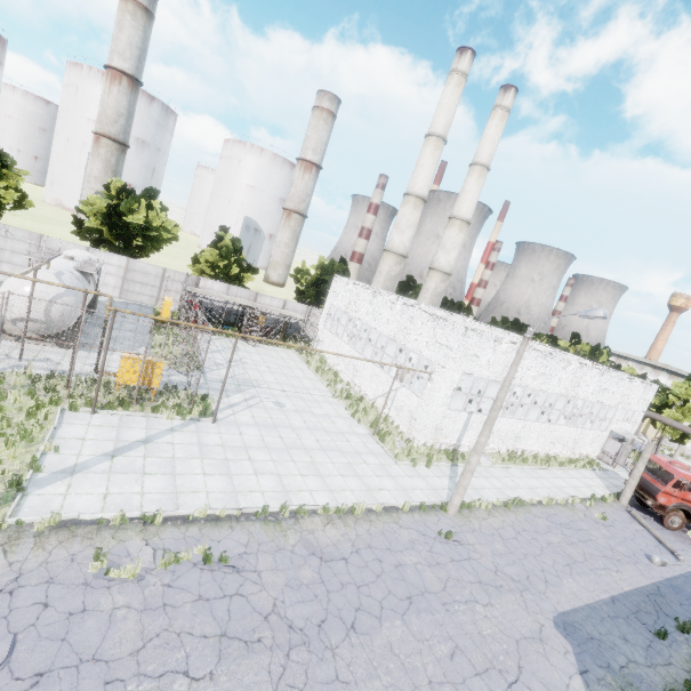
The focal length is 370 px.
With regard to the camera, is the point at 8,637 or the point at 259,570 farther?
the point at 259,570

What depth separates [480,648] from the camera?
10522 mm

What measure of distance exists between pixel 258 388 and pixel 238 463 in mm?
8425

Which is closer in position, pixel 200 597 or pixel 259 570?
pixel 200 597

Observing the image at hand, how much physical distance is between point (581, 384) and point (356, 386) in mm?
17340

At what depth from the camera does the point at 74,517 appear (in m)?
10.1

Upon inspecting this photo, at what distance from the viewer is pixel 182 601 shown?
8982 millimetres

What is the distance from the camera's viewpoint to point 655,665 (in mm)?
12101

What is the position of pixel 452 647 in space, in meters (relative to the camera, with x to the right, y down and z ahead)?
(2.98, 8.34, 10.26)

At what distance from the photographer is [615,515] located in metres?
22.6

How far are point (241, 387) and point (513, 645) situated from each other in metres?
17.3

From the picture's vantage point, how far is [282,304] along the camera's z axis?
127 feet

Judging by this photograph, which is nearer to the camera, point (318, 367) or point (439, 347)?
point (439, 347)

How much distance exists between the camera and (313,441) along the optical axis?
62.0 feet

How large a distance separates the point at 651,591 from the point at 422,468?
10.7 metres

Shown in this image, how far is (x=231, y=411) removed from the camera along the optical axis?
19.0 m

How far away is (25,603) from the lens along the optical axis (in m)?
7.84

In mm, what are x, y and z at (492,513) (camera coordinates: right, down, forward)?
(7186, 8179, 17967)

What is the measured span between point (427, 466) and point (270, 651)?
43.8ft

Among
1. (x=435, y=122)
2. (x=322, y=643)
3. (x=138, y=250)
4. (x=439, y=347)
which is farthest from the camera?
(x=435, y=122)

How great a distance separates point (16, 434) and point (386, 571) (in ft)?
43.3

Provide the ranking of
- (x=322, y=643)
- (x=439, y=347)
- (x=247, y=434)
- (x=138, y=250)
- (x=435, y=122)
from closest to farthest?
(x=322, y=643) → (x=247, y=434) → (x=439, y=347) → (x=138, y=250) → (x=435, y=122)

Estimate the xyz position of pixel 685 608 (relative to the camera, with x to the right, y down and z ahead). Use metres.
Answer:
(14.44, 11.14, 15.74)
